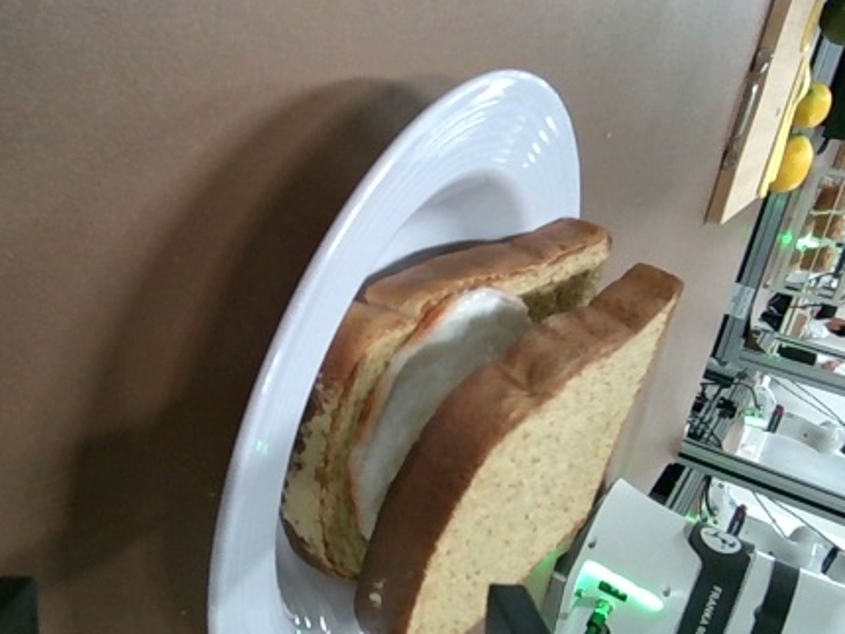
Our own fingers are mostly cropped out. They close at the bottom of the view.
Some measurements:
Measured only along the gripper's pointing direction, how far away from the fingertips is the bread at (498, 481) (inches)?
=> 1.7 in.
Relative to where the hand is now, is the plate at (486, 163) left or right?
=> Right.
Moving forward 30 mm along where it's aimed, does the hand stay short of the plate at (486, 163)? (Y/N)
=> Y.
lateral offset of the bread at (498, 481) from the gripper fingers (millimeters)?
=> 61 mm right.
